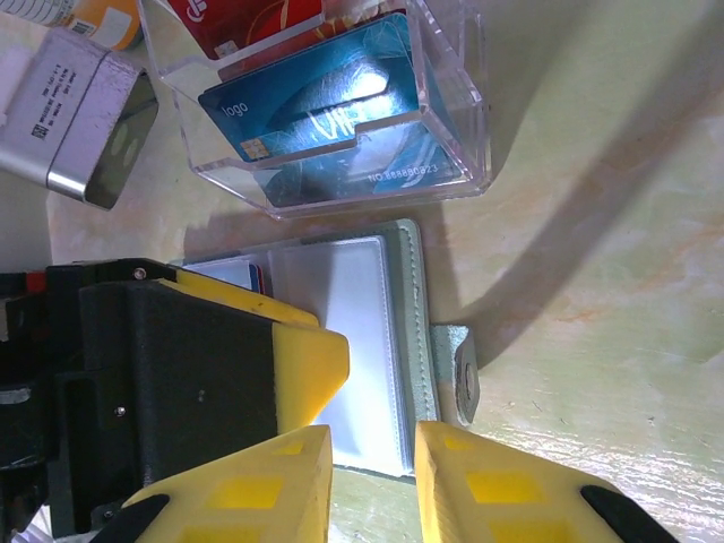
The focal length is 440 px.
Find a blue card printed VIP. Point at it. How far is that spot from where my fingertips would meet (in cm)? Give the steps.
Where the fingertips would meet: pixel (373, 444), depth: about 9.3 cm
Blue card printed VIP: pixel (318, 98), depth: about 14.3 cm
Forward = object depth - fingertip depth = 14.3 - 9.3 = 5.0 cm
Right of the fingertips: about -1.7 cm
Down from the fingertips: about -9.3 cm
Distance = sqrt(forward^2 + right^2 + down^2) = sqrt(5.0^2 + (-1.7)^2 + (-9.3)^2) = 10.7 cm
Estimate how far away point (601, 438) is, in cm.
13.9
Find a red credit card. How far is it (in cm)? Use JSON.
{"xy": [224, 27], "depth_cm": 15.3}
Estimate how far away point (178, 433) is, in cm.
10.7
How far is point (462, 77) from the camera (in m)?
0.14
